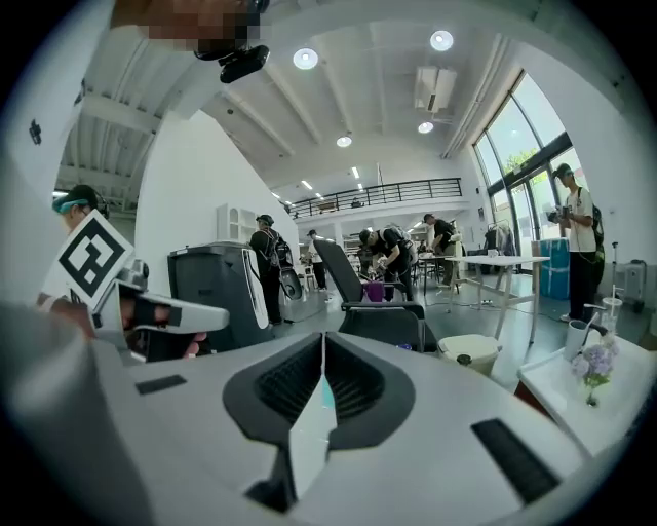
In this image, the depth of the point at (329, 245) is roughly ninety-four centimetres.
Relative to the camera, the point at (330, 145) sits at a depth of five hundred twenty-nine centimetres.
A straight line from the point at (330, 145) to the point at (224, 248) would be six hundred twenty-three centimetres long.
The distance from the camera to the point at (224, 248) is one hundred one centimetres.
Along the camera's viewing axis, the point at (238, 343) is ninety-six centimetres out.
The camera is separated from the point at (265, 309) by one hundred forty-five centimetres.
The point at (346, 118) is at a depth of four hundred three centimetres.
The range from the camera to the point at (259, 236) is one hundred ninety-eight centimetres.
